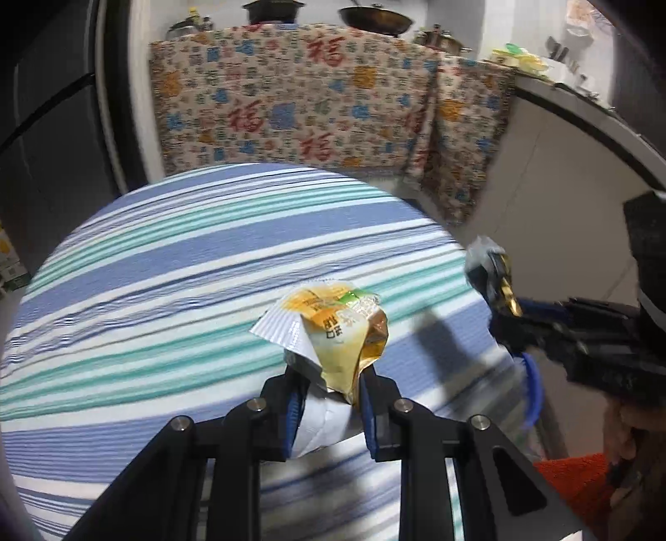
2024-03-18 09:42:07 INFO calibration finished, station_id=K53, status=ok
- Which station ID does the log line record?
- K53
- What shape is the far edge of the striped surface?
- The far edge is rounded.
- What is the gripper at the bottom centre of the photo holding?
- It is holding a crumpled yellow and white wrapper.
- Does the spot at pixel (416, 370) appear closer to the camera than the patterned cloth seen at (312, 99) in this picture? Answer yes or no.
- Yes.
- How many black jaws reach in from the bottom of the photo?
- Two
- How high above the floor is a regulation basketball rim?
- 10 feet (about 3.05 m)
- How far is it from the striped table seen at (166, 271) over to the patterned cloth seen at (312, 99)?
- About 71.2 centimeters.
